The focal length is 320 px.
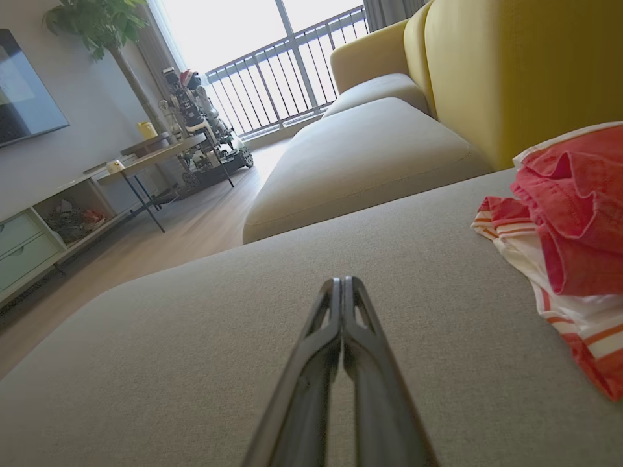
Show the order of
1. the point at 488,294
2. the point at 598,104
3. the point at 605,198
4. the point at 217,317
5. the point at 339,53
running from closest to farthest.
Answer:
the point at 605,198 → the point at 488,294 → the point at 217,317 → the point at 598,104 → the point at 339,53

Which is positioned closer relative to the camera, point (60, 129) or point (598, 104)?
point (598, 104)

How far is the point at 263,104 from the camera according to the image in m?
3.315

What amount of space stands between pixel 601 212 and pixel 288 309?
0.245 metres

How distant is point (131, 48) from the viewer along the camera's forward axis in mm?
3074

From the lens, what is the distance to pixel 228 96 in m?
3.365

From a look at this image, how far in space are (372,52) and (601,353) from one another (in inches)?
94.82

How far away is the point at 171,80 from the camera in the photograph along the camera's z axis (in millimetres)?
2595

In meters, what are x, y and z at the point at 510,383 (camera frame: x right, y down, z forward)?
(0.114, 0.086, 0.173)

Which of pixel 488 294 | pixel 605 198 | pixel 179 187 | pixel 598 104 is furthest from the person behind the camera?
pixel 179 187

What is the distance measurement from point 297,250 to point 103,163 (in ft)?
9.109

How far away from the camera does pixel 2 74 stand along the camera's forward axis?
2.094m

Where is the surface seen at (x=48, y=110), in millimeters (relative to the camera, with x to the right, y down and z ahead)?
(-1830, -858, 2311)

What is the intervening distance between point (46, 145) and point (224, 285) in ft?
8.676

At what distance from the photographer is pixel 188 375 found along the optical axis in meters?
0.286

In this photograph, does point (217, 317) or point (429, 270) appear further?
point (217, 317)

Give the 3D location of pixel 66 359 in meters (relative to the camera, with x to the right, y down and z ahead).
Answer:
(-0.305, 0.158, 0.416)

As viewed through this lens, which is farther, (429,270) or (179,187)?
(179,187)

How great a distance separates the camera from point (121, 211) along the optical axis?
7.360ft

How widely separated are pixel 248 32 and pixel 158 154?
1862 millimetres

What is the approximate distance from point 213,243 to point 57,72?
211.0 centimetres

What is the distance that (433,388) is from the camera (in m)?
0.189

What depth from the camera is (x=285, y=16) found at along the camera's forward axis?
296.0 centimetres
